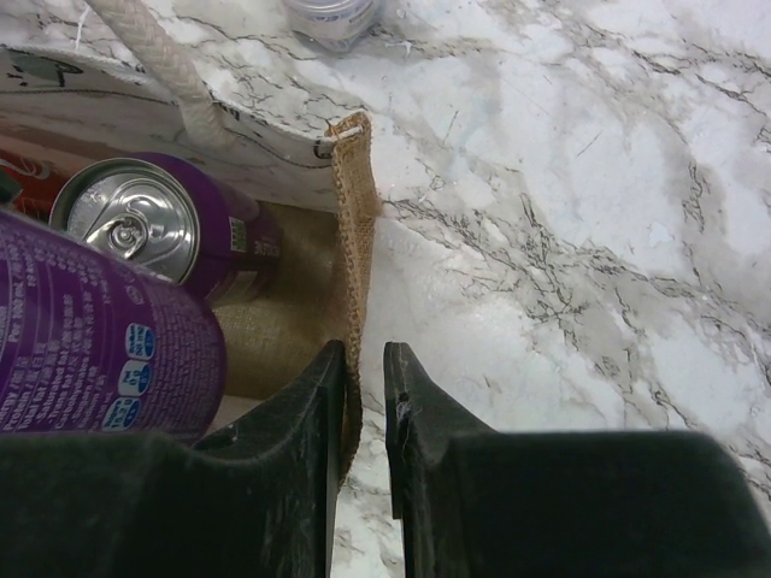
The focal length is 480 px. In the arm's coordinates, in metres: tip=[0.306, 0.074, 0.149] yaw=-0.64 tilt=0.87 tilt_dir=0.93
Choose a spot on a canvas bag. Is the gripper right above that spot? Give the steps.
Canvas bag: at (76, 108)
Where the gripper would land: (371, 320)
Gap right in the image ≈ -0.104 m
Gap up in the image ≈ 0.084 m
Image right, in the arm's axes = (cos(yaw), sin(yaw)) = (cos(-0.64), sin(-0.64)) = (0.802, -0.597)
Image up, in the arm's axes = (-sin(yaw), cos(yaw)) = (0.597, 0.802)
Move = gap right · image right + gap up · image up = -0.104 · (0.802, -0.597) + 0.084 · (0.597, 0.802) = (-0.033, 0.129) m
Goal = tip + move = (0.306, 0.074) + (-0.033, 0.129) = (0.273, 0.203) m
Length of the move = √((-0.033)² + 0.129²) = 0.133 m
Lined up (within 0.02 m)? 0.133 ≥ 0.02, so no
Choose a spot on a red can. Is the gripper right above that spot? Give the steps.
Red can: at (41, 183)
Where the gripper would land: (371, 320)
Gap right in the image ≈ -0.136 m
Gap up in the image ≈ 0.063 m
Image right, in the arm's axes = (cos(yaw), sin(yaw)) = (cos(-0.64), sin(-0.64)) = (0.802, -0.597)
Image up, in the arm's axes = (-sin(yaw), cos(yaw)) = (0.597, 0.802)
Move = gap right · image right + gap up · image up = -0.136 · (0.802, -0.597) + 0.063 · (0.597, 0.802) = (-0.071, 0.132) m
Goal = tip + move = (0.306, 0.074) + (-0.071, 0.132) = (0.235, 0.206) m
Length of the move = √((-0.071)² + 0.132²) = 0.150 m
Lined up (within 0.02 m)? 0.150 ≥ 0.02, so no
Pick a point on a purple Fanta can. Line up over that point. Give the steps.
Purple Fanta can: at (111, 349)
Where the gripper would land: (371, 320)
Gap right in the image ≈ -0.055 m
Gap up in the image ≈ 0.007 m (as if seen from straight overhead; perspective puts the point's pixel below the landing spot)
Image right, in the arm's axes = (cos(yaw), sin(yaw)) = (cos(-0.64), sin(-0.64)) = (0.802, -0.597)
Image up, in the arm's axes = (-sin(yaw), cos(yaw)) = (0.597, 0.802)
Move = gap right · image right + gap up · image up = -0.055 · (0.802, -0.597) + 0.007 · (0.597, 0.802) = (-0.040, 0.038) m
Goal = tip + move = (0.306, 0.074) + (-0.040, 0.038) = (0.266, 0.112) m
Length of the move = √((-0.040)² + 0.038²) = 0.055 m
Already lined up (within 0.02 m)? 0.055 ≥ 0.02, so no
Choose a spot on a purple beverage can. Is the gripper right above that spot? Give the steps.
Purple beverage can: at (148, 210)
Where the gripper would land: (371, 320)
Gap right in the image ≈ -0.078 m
Gap up in the image ≈ 0.048 m
Image right, in the arm's axes = (cos(yaw), sin(yaw)) = (cos(-0.64), sin(-0.64)) = (0.802, -0.597)
Image up, in the arm's axes = (-sin(yaw), cos(yaw)) = (0.597, 0.802)
Move = gap right · image right + gap up · image up = -0.078 · (0.802, -0.597) + 0.048 · (0.597, 0.802) = (-0.034, 0.085) m
Goal = tip + move = (0.306, 0.074) + (-0.034, 0.085) = (0.272, 0.159) m
Length of the move = √((-0.034)² + 0.085²) = 0.092 m
Lined up (within 0.02 m)? 0.092 ≥ 0.02, so no
